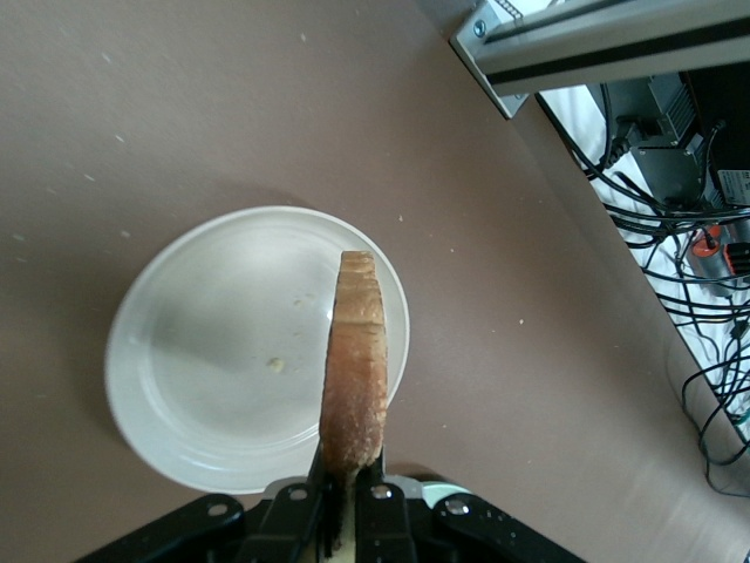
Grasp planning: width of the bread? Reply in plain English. To fit around the bread, the fingers should spread 1.8 cm.
